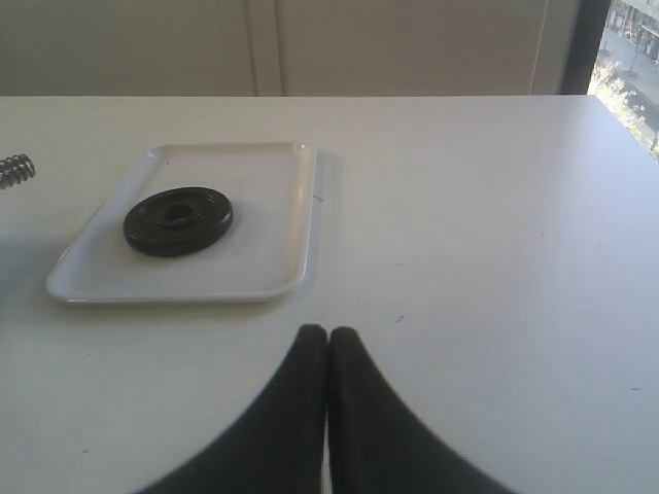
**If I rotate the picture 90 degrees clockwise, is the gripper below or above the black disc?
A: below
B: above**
A

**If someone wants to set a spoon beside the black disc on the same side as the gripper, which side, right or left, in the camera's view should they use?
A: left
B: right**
B

